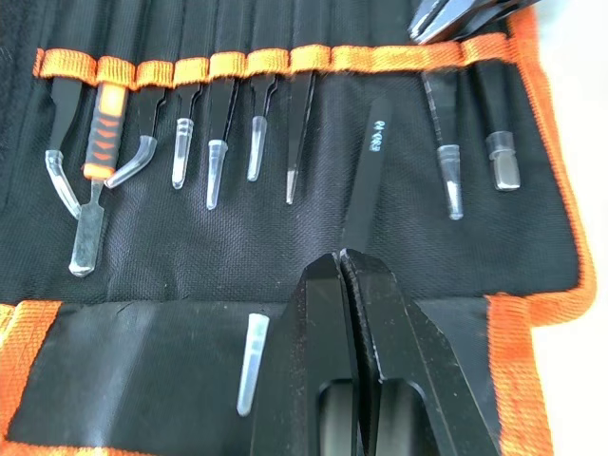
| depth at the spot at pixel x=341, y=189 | 0.124 m |
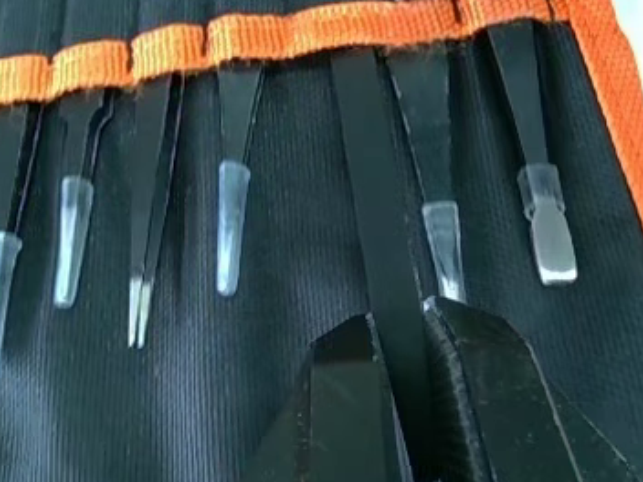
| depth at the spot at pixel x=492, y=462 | 0.064 m |
